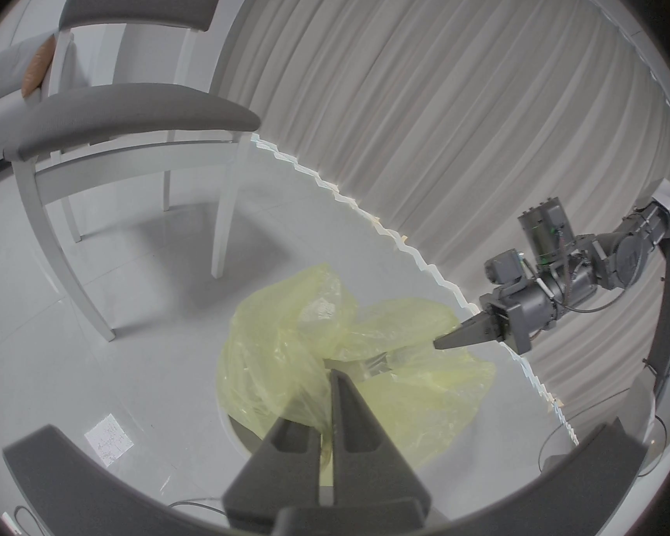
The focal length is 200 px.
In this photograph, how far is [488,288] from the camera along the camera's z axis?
1183 millimetres

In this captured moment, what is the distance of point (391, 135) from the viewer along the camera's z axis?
1.118 metres

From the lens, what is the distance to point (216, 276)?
0.521 metres

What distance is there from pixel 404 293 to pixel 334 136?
113.3cm

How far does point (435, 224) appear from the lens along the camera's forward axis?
122.3cm

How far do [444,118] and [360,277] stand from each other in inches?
42.03

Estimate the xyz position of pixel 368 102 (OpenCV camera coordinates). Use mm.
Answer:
(229, -1041, 1048)

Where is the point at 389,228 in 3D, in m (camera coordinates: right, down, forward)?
(0.379, -0.271, 1.362)

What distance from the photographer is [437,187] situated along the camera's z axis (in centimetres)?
115.7

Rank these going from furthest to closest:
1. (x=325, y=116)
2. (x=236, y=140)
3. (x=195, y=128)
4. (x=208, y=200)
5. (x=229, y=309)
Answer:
1. (x=325, y=116)
2. (x=208, y=200)
3. (x=229, y=309)
4. (x=236, y=140)
5. (x=195, y=128)

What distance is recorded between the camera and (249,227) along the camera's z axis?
2.438 feet

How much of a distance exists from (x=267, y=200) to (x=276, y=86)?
112.2 cm

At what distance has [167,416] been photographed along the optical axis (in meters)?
0.260

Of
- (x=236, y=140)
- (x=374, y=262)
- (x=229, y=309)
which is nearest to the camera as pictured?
(x=236, y=140)

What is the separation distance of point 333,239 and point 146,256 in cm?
77.2

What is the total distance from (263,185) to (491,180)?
1.304 m

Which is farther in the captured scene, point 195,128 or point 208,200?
point 208,200

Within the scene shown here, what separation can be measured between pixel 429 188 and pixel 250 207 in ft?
3.498

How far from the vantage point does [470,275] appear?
1.236 metres

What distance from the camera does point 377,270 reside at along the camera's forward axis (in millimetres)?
990

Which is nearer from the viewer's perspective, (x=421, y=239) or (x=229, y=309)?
(x=229, y=309)

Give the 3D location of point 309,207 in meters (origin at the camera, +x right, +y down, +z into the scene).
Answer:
(-0.137, -0.334, 1.087)

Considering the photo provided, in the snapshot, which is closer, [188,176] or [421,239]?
[188,176]
